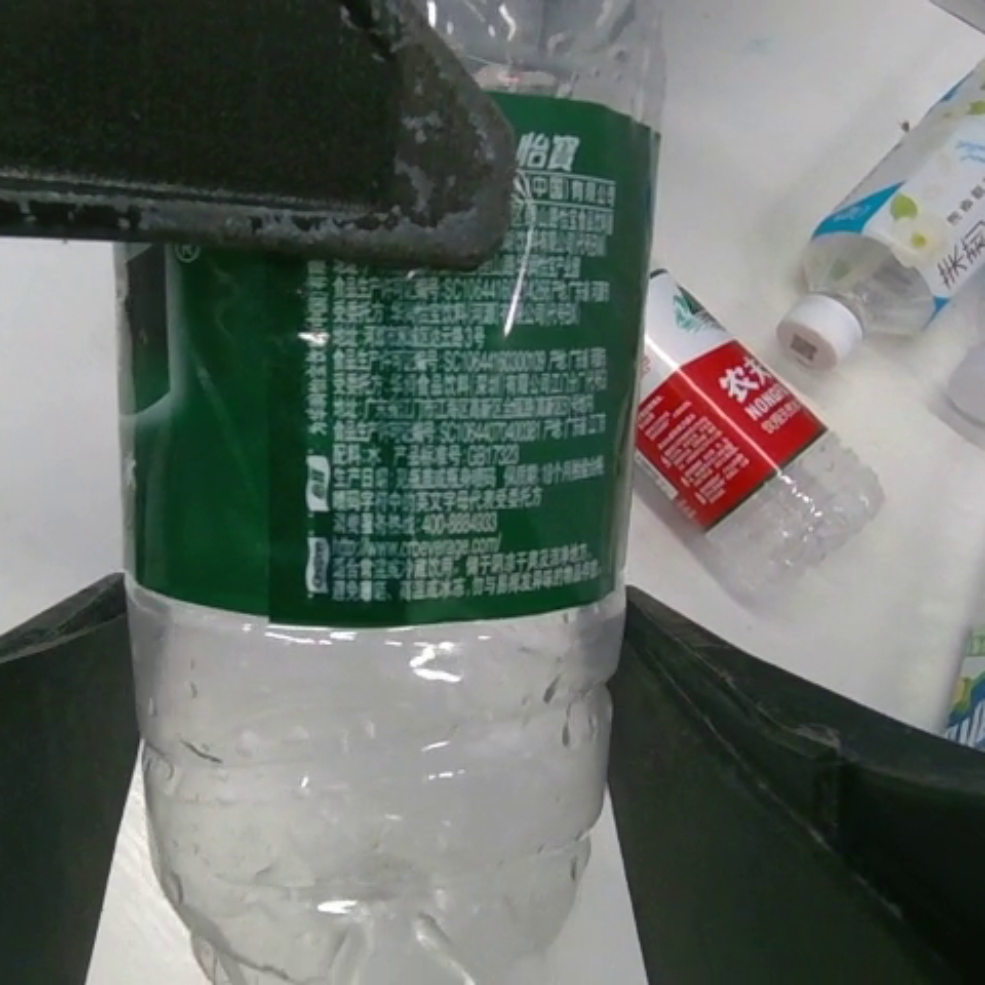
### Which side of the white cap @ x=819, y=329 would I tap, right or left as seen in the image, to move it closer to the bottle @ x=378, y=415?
Right.

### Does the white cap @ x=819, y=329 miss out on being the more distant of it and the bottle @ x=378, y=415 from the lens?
No.

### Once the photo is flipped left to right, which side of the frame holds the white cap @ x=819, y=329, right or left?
Left.

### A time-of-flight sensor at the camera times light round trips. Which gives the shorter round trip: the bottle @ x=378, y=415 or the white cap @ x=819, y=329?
The bottle.

